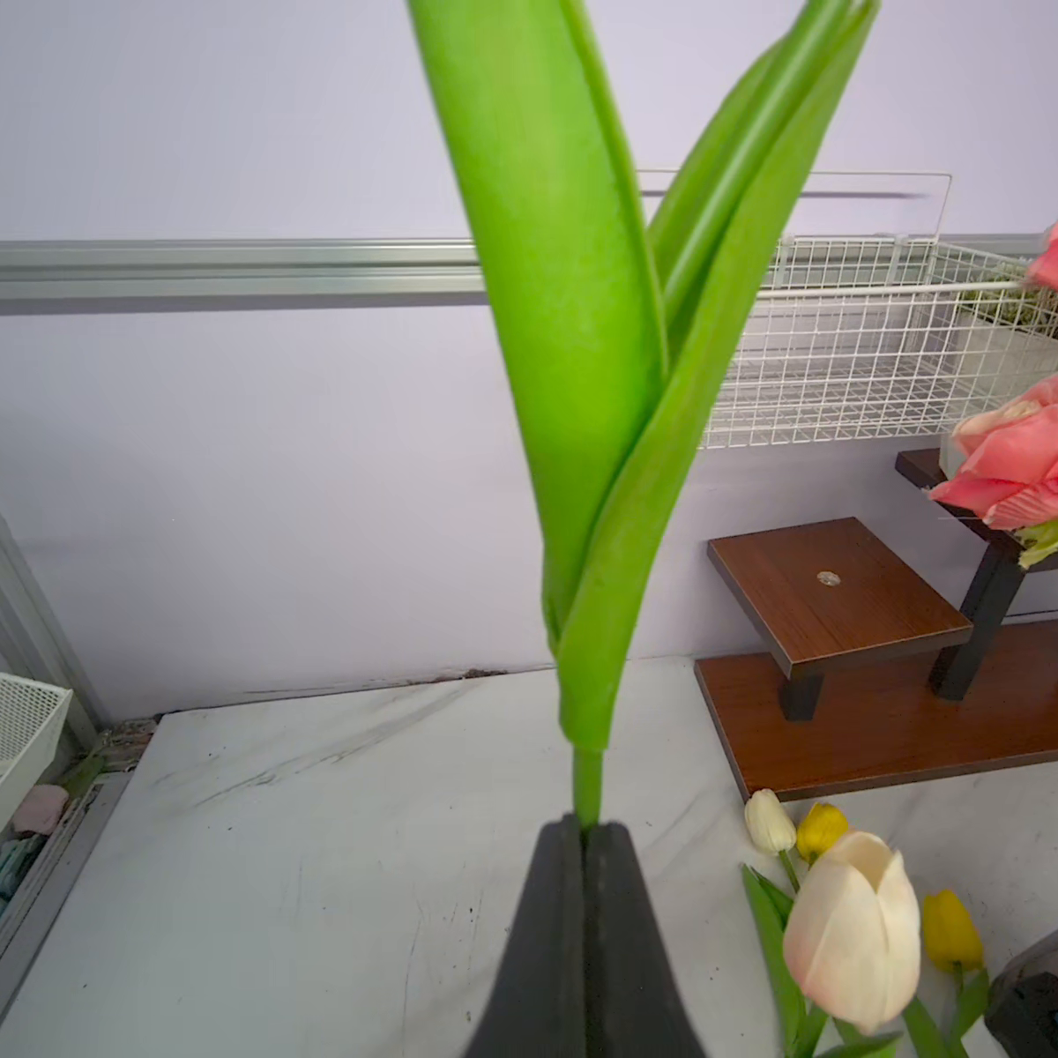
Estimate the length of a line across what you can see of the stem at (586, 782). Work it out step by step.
True size ≈ 1.2 cm
Edge pixels: (585, 832), (588, 749)
Size in pixels = √((588 − 585)² + (832 − 749)²) = 83 px
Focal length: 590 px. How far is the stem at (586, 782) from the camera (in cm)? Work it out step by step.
Depth = focal length × true size ÷ size in pixels = 590 × 1.2 ÷ 83 = 8.5 cm
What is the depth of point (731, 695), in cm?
58.8
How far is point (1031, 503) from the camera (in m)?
0.254
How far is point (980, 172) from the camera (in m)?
0.453
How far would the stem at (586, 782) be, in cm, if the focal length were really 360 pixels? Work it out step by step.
Depth = focal length × true size ÷ size in pixels = 360 × 1.2 ÷ 83 = 5.2 cm
